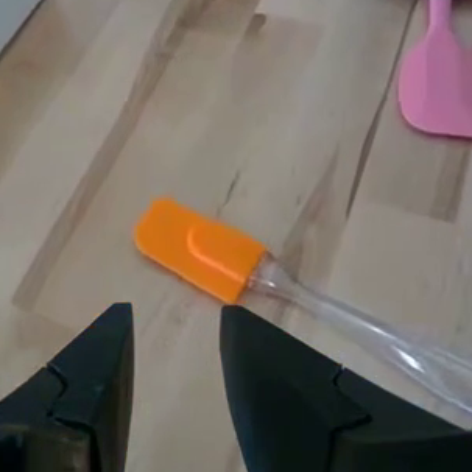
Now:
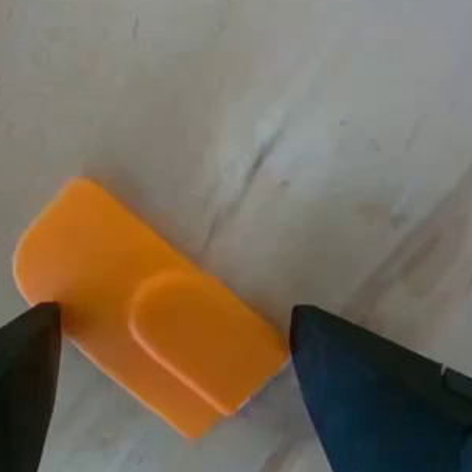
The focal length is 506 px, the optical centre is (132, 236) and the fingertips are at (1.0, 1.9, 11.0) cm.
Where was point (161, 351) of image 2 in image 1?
[204, 255]
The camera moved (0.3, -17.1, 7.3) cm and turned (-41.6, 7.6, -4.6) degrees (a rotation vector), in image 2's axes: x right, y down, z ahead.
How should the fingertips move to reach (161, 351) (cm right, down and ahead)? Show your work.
Same point in image 1: (204, 255)
Lens distortion: small
Without the rotation = (204, 255) rotated by (41.6, -7.6, 4.6) degrees = (160, -173)
Shift in y = -173 - 351 = -524 px
Pixels from centre = -173 - 236 = -409 px
Depth = (focal length * move down - pixels from centre * move ahead) / shift = (506 * (-17.1) - (-409) * 7.3) / (-524) = (-8652.6 - (-2985.7)) / (-524) = -5666.9 / (-524) = 10.8 cm
Right of the camera = (x - centre x) * depth / focal length = (161 - 132) * 10.8 / 506 = 0.6 cm
Down from the camera = (y - centre y) * depth / focal length = (351 - 236) * 10.8 / 506 = 2.5 cm
From the fingertips = (right, down, depth) - fingertips = (0.6, 2.5, 10.8) - (1.0, 1.9, 11.0) = (-0.4, 0.6, -0.2) cm
If I closed now, would that point be between the fingertips? yes
